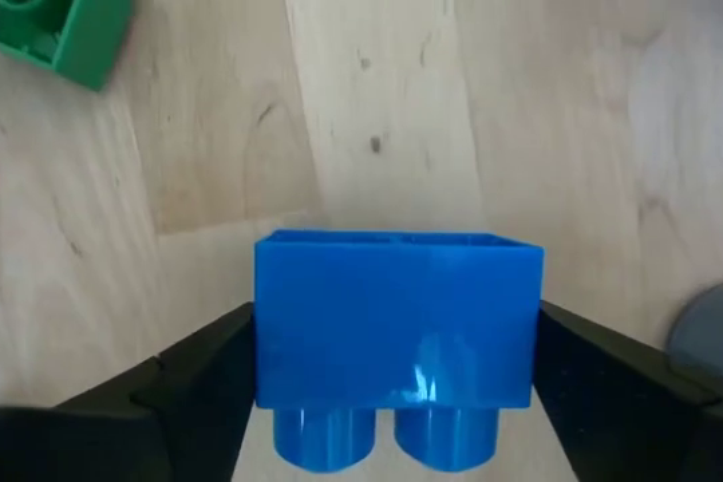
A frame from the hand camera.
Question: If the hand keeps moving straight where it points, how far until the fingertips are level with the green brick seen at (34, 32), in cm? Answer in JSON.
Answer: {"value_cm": 1.5}

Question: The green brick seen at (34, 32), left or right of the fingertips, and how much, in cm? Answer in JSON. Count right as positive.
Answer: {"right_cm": -8.4}

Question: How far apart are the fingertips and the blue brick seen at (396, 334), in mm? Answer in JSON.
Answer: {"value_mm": 17}

